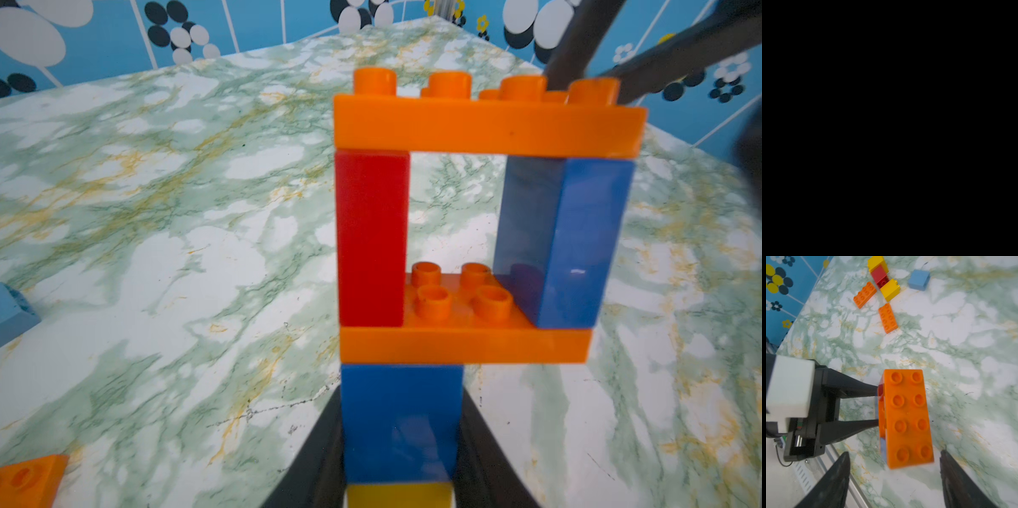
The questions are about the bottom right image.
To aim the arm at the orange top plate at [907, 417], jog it 0.006 m right and 0.026 m up.
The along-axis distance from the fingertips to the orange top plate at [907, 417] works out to 0.010 m.
